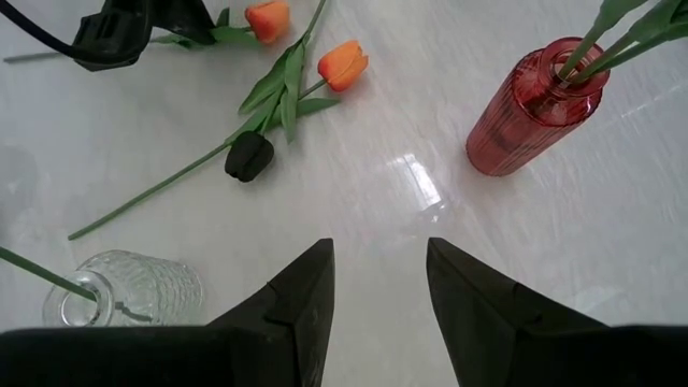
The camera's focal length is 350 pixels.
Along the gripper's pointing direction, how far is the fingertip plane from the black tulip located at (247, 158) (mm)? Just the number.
188
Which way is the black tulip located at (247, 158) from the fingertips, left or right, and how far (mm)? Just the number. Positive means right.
-95
